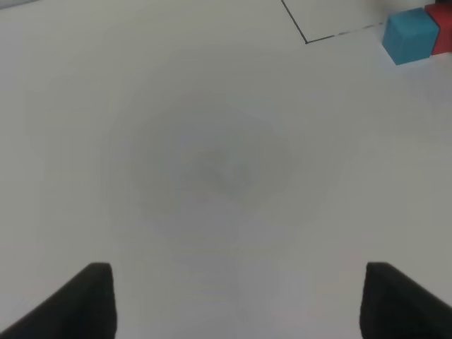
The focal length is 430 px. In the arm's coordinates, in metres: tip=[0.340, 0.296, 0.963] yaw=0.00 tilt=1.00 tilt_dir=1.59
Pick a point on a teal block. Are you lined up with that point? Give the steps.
Teal block: at (409, 36)
Going straight down, the gripper lands: below the picture
Offset right in the picture ≈ 0.170 m
Offset up in the picture ≈ 0.302 m
Picture right, in the arm's axes = (cos(yaw), sin(yaw)) = (cos(0.00), sin(0.00)) = (1.000, 0.000)
Picture up, in the arm's axes = (-sin(yaw), cos(yaw)) = (0.000, 1.000)
Move = offset right · picture right + offset up · picture up = 0.170 · (1.000, 0.000) + 0.302 · (0.000, 1.000) = (0.170, 0.302) m
Target = tip + move = (0.340, 0.296) + (0.170, 0.302) = (0.510, 0.598) m
Distance to move = √(0.170² + 0.302²) = 0.347 m
Lined up (within 0.02 m)? 0.347 ≥ 0.02, so no
